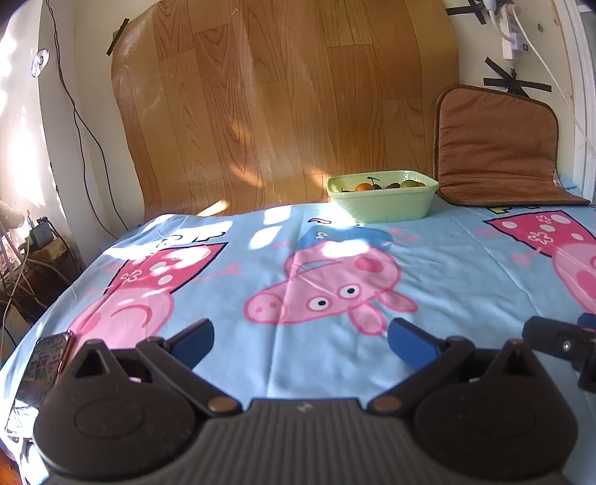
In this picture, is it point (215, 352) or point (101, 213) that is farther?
point (101, 213)

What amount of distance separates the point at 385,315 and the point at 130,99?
68.8cm

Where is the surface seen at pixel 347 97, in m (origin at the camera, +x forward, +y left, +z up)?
(0.471, -0.083, 0.307)

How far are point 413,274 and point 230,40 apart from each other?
55.1 centimetres

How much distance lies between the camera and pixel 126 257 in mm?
446

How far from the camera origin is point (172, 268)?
1.230 ft

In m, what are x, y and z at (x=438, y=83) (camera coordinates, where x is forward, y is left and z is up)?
(0.434, -0.270, 0.349)

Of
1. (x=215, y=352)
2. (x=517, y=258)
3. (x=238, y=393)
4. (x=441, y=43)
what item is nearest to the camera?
(x=238, y=393)

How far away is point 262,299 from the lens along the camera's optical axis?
0.278 m

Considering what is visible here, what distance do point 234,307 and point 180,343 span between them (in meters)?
0.172

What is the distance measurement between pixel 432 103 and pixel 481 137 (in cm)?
13.1

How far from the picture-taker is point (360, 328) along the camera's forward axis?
8.67 inches

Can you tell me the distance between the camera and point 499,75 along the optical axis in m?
0.407

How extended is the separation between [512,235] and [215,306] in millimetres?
388

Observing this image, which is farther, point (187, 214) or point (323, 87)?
point (187, 214)

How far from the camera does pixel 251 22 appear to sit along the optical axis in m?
0.405

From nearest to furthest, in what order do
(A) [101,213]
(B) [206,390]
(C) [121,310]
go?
(B) [206,390] < (C) [121,310] < (A) [101,213]

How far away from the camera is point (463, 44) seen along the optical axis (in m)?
0.389

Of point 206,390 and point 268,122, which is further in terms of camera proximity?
point 268,122

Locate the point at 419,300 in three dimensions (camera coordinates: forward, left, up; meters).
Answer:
(0.234, -0.104, -0.040)

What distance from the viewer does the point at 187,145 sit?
0.553m

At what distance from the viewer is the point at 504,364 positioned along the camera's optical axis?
6.5cm

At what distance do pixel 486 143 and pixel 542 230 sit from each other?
274 millimetres
